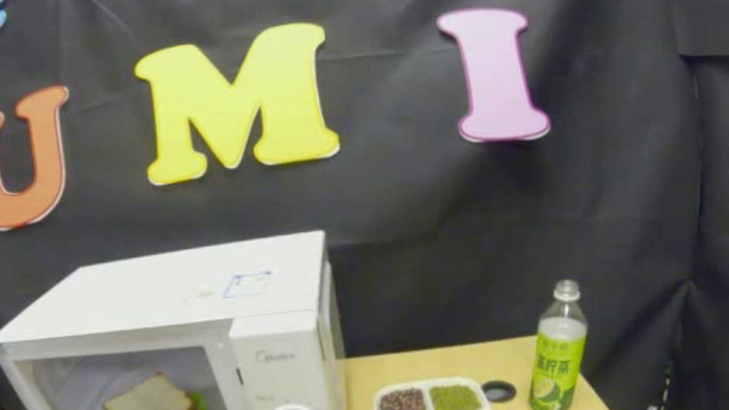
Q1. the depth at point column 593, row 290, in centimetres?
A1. It's roughly 80.0 cm from the lens.

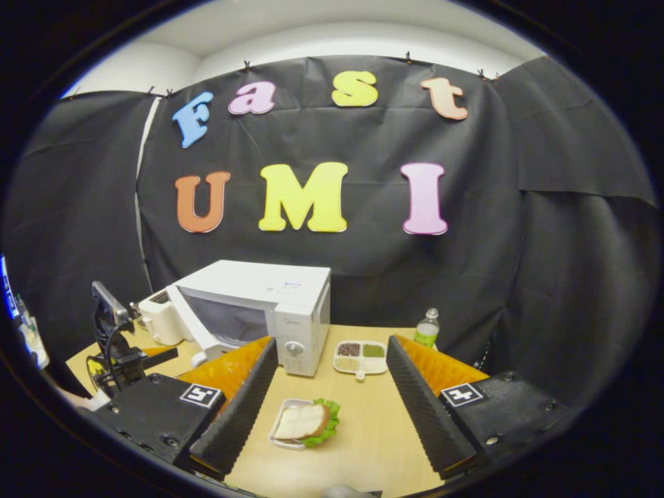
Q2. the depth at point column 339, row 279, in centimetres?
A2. It's roughly 84.7 cm from the lens.

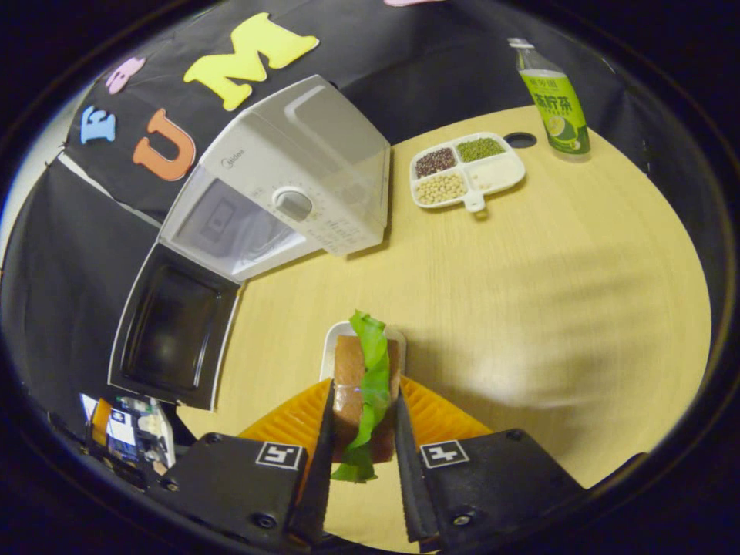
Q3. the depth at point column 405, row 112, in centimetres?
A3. It's roughly 46.2 cm from the lens.

